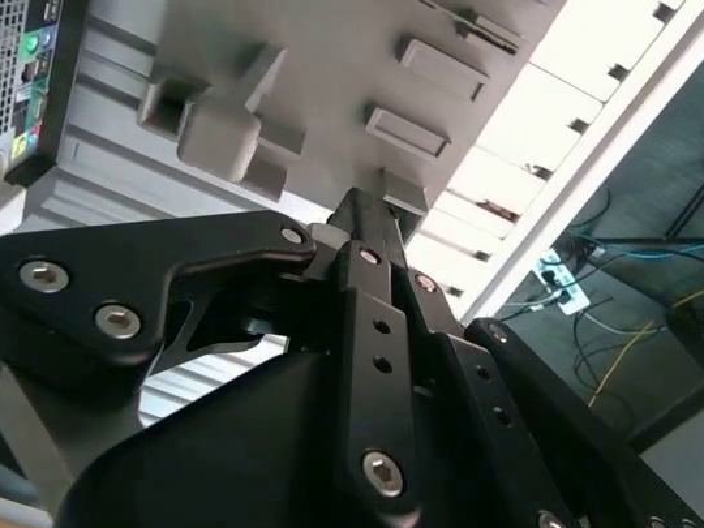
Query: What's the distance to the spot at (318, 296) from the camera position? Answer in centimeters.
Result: Estimated at 11.6 centimeters.
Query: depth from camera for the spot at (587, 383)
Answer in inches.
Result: Approximately 64.7 inches.
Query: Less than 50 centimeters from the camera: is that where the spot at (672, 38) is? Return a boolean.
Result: true
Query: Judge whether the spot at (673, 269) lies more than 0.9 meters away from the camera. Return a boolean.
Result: true
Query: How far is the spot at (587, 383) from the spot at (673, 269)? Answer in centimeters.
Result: Close to 46.0 centimeters.
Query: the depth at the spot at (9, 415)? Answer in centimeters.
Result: I'd estimate 7.3 centimeters.
